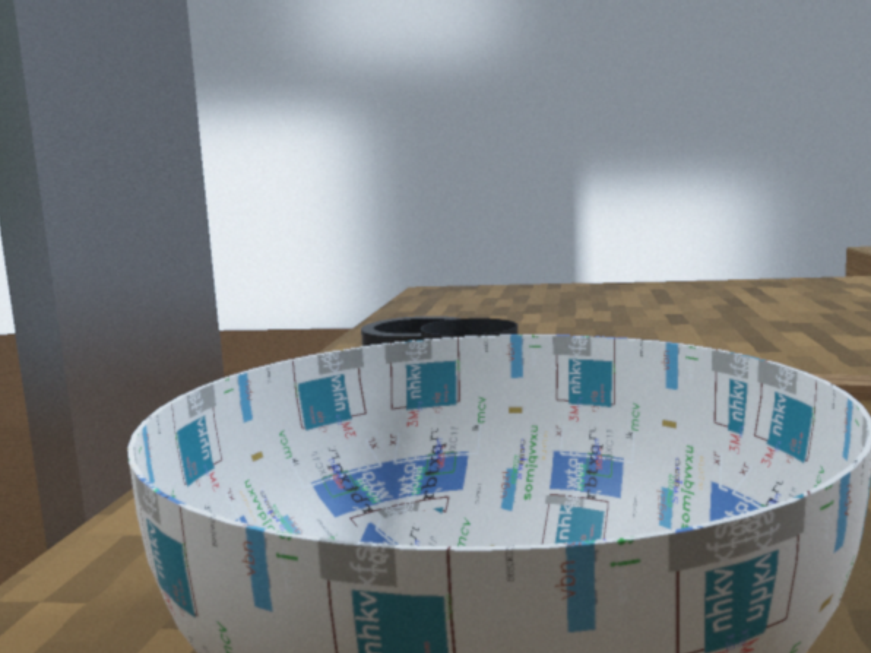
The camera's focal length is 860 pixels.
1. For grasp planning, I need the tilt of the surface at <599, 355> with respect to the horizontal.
89°
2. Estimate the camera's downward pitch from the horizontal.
10°
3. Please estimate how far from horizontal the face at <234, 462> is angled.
77°
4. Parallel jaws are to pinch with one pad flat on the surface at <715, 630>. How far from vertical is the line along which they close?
85°
